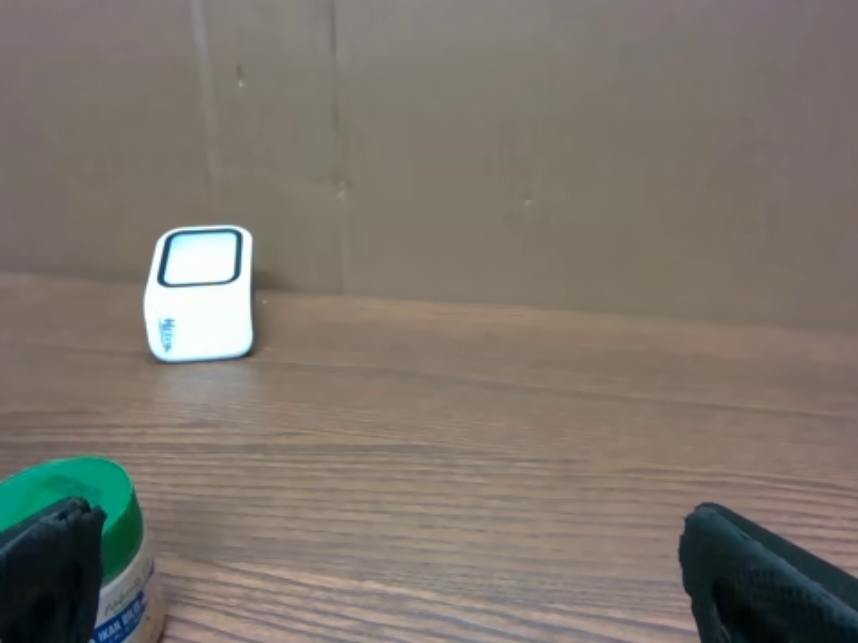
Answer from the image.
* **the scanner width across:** 9.2 cm
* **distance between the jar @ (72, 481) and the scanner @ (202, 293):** 26.7 cm
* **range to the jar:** 25.4 cm
